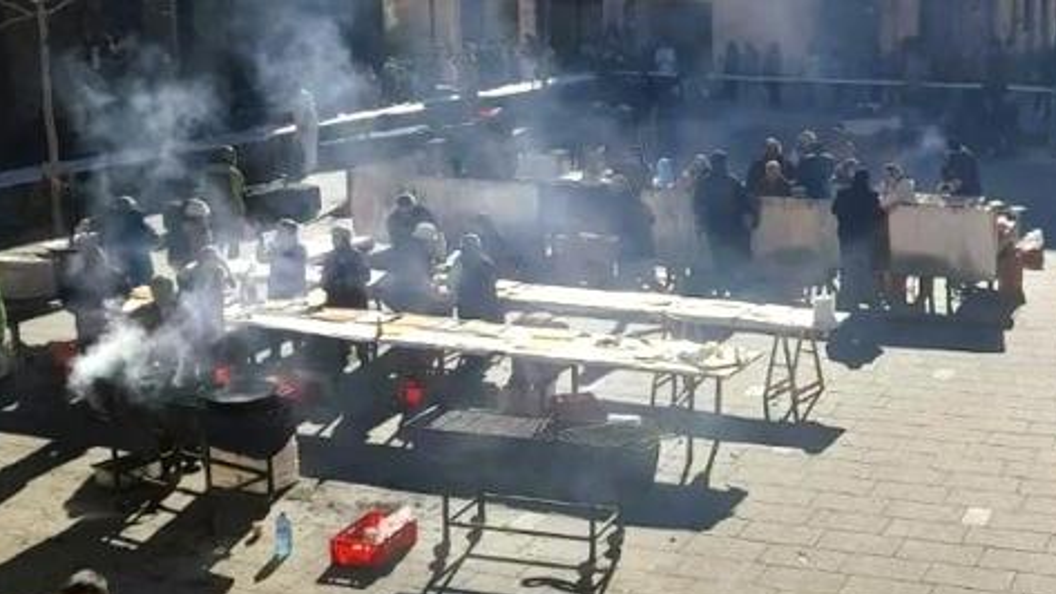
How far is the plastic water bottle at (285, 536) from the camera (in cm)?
1132.0
